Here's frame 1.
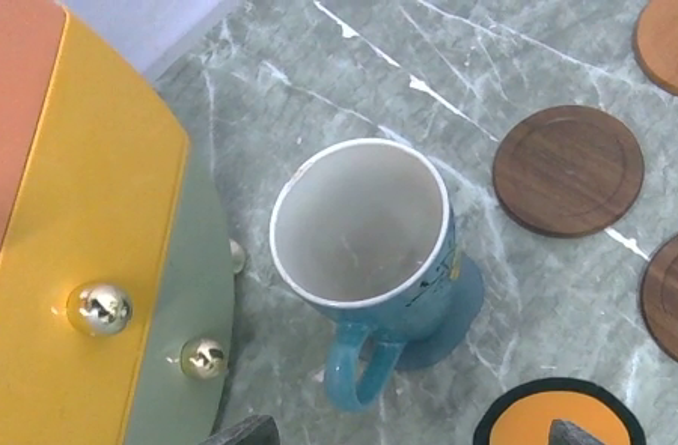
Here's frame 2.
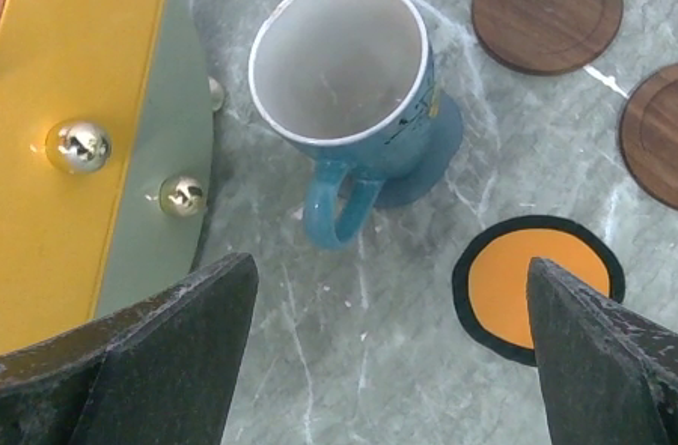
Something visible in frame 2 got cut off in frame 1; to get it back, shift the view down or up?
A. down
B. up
A. down
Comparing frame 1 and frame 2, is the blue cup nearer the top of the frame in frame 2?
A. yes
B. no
A. yes
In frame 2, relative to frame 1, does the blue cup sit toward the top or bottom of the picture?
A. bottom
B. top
B. top
